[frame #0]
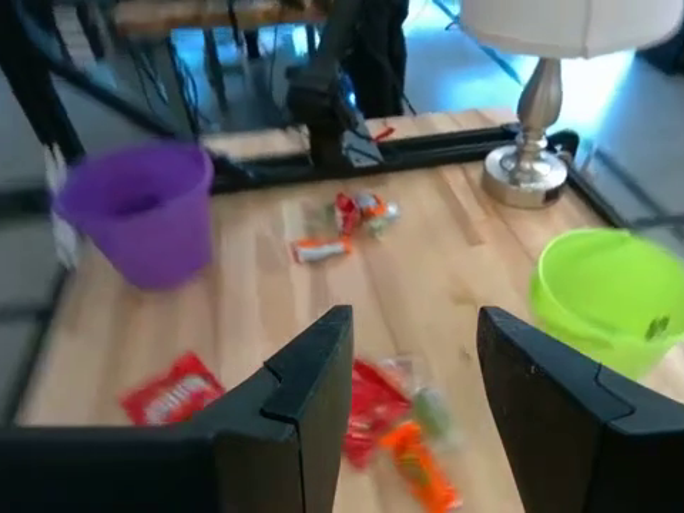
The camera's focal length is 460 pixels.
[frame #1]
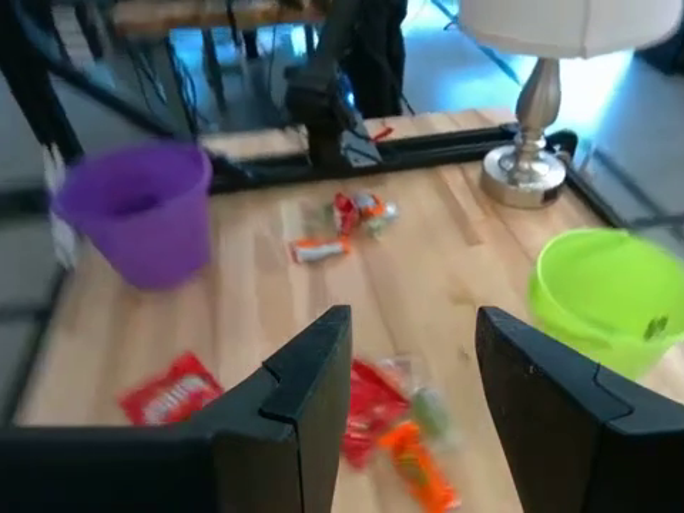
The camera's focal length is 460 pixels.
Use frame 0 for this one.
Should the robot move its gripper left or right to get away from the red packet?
right

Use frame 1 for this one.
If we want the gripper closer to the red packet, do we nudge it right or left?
left

